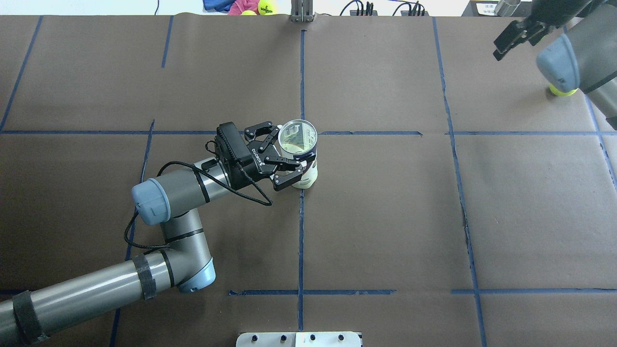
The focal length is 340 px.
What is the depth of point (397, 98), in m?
0.94
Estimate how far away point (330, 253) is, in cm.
78.7
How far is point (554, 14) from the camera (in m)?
0.59
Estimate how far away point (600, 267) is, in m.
0.79
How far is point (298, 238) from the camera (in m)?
0.80
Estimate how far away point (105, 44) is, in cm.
99.4
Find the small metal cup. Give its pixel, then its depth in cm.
(503, 7), 107.5 cm
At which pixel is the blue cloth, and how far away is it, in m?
(220, 6), 1.173 m
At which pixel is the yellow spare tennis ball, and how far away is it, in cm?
(265, 7), 112.3 cm
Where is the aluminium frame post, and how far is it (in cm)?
(301, 10), 98.8 cm
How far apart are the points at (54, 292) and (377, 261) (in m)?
0.62
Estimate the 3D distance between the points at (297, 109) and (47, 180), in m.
0.66
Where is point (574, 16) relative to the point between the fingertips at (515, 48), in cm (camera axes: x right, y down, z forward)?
0.2, 0.6, -16.2
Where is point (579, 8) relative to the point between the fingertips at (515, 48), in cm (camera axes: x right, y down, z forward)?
0.0, -0.1, -17.3
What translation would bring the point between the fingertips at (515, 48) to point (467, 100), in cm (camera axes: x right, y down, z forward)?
-0.5, 6.6, 20.7
